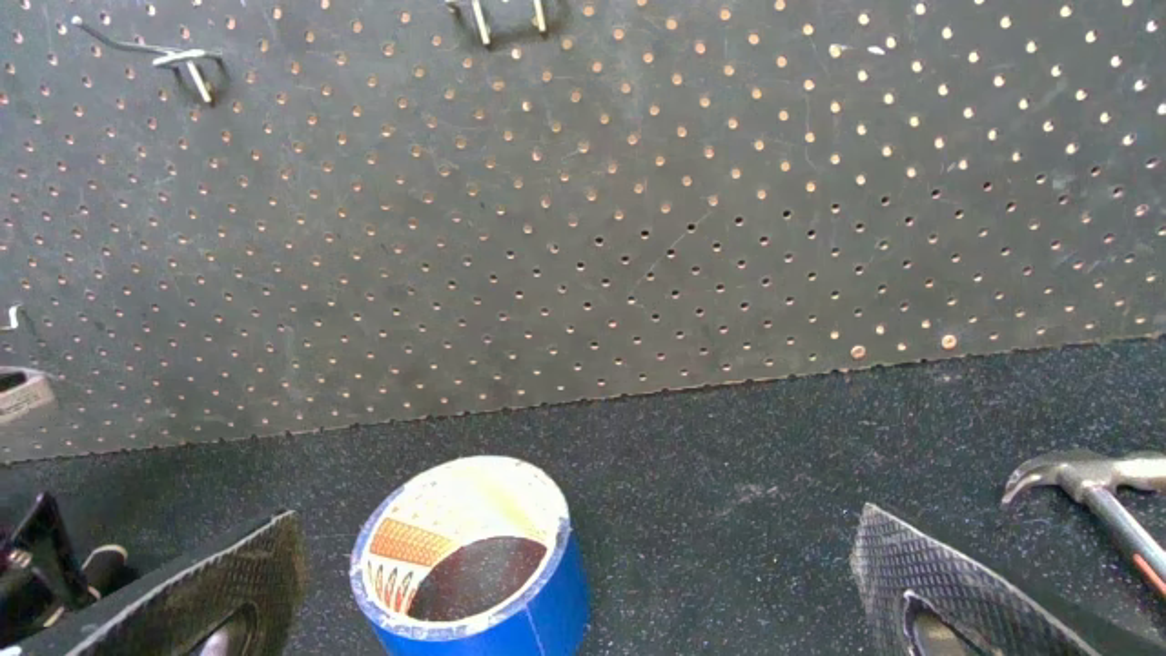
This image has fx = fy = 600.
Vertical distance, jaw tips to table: 6.0 inches
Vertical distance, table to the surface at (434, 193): 5.6 inches
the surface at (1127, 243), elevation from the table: 2.4 inches
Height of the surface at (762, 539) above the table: 0.0 inches
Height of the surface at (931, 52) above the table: 6.7 inches
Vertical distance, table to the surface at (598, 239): 4.1 inches
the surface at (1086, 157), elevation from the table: 4.3 inches
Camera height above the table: 9.0 inches
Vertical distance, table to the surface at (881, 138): 5.3 inches
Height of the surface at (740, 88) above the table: 6.6 inches
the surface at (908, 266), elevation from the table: 2.5 inches
